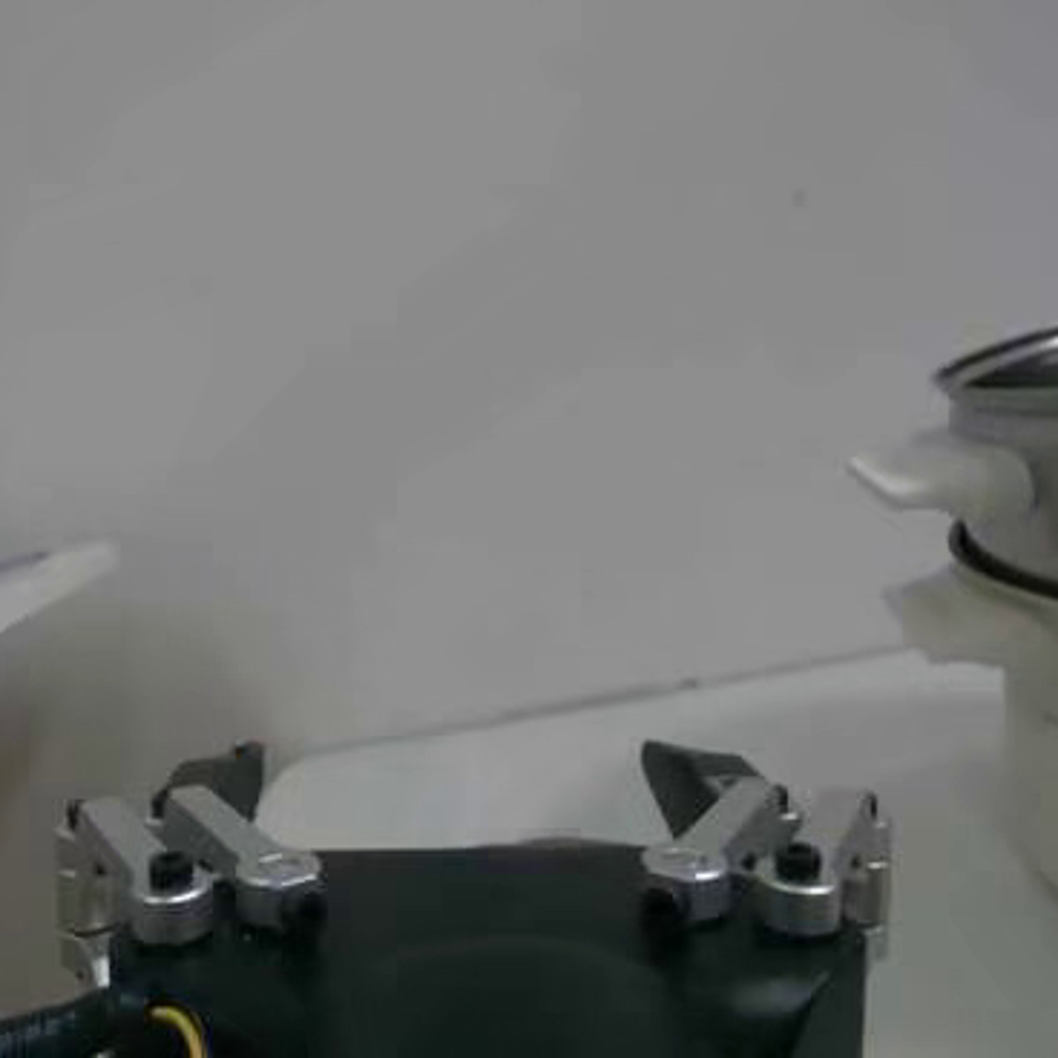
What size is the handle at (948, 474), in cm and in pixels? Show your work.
True span: about 6.7 cm
Edge pixels: (862, 457), (1034, 491)
Span in the image = sqrt((1034 - 862)^2 + (491 - 457)^2) = 175 px
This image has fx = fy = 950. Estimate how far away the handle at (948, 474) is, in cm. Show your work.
Depth = focal length * true span / span in the image = 950 * 6.7 / 175 = 36.4 cm
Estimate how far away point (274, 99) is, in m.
0.676
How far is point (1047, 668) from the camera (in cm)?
33.3
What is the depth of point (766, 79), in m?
0.621
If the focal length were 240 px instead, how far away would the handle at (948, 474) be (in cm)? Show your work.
Depth = focal length * true span / span in the image = 240 * 6.7 / 175 = 9.2 cm
